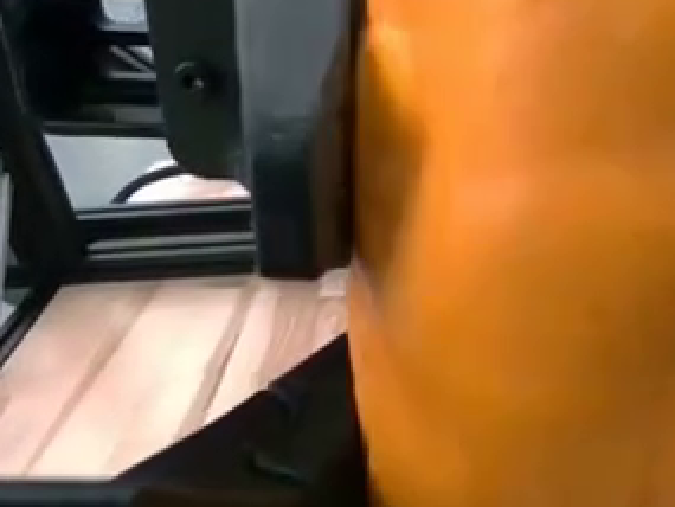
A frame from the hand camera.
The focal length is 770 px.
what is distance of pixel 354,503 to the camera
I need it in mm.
Roughly 74 mm from the viewpoint.

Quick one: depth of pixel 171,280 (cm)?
About 57.0 cm.

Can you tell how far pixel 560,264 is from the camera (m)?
It's roughly 0.055 m from the lens.

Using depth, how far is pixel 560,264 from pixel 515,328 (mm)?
It's about 6 mm.

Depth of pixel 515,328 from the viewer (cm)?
Somewhere near 5.8 cm.

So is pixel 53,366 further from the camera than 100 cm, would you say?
no

